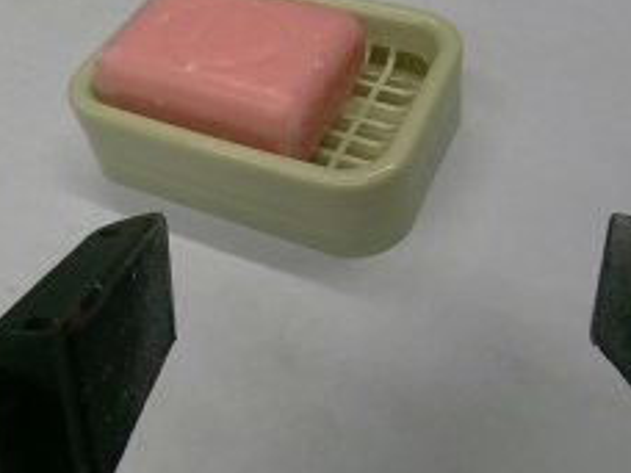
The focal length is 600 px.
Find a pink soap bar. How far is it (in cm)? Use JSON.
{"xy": [231, 62], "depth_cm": 18.4}
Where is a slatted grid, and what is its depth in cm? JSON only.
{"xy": [358, 139], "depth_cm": 19.7}
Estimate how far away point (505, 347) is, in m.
0.17
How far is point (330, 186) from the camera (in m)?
0.17
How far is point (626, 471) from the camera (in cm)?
14.7
